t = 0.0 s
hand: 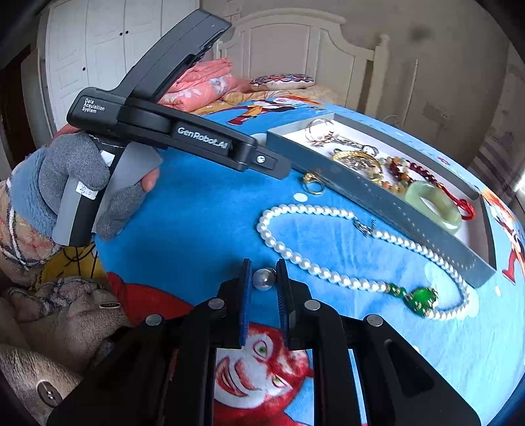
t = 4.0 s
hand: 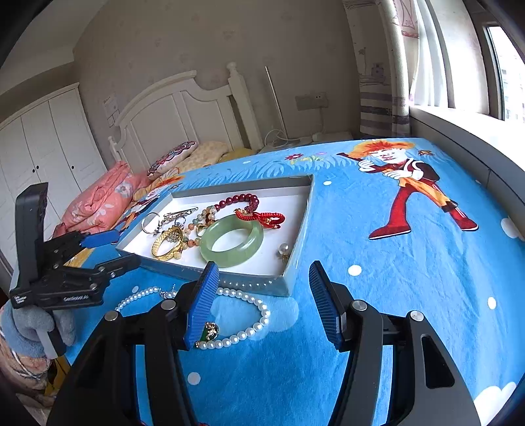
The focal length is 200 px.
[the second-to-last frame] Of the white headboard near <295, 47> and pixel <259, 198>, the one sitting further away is the white headboard near <295, 47>.
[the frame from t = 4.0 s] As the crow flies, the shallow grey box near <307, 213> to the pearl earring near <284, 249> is 4.4 centimeters.
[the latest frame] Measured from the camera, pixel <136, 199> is 112.3 centimeters away.
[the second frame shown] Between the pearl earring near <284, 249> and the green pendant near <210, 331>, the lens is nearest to the green pendant.
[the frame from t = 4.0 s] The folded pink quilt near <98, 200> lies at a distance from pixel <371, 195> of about 130.8 centimeters.
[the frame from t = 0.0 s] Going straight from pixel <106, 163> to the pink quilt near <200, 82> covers 110.1 centimeters.
